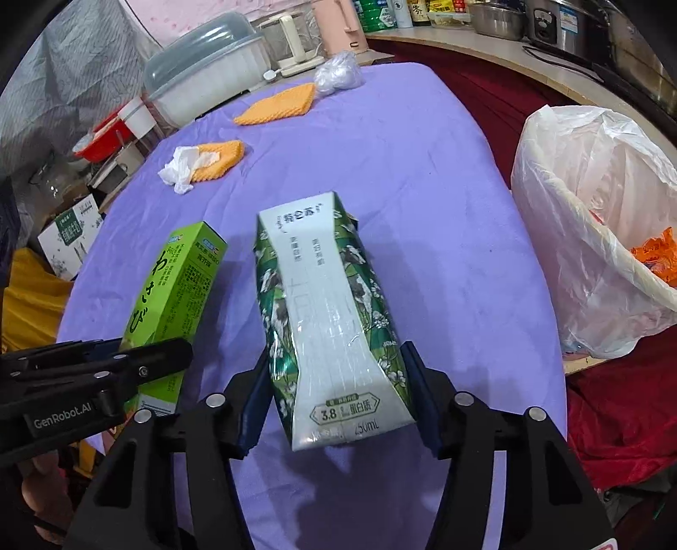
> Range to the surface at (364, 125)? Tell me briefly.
From the lens, the surface at (364, 125) is about 25 centimeters away.
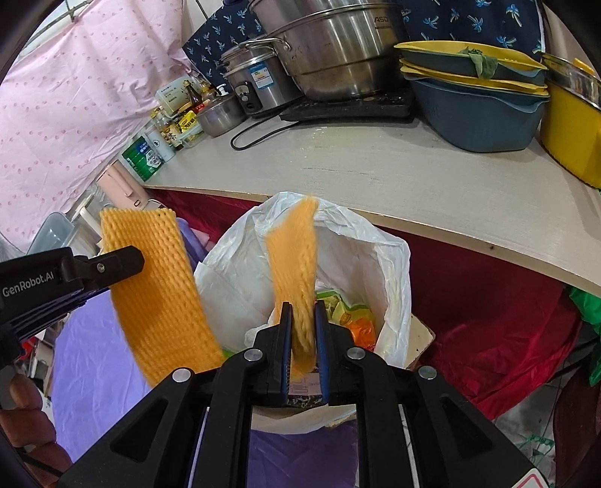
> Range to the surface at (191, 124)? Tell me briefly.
From the lens, the surface at (191, 124) is about 87 centimeters away.
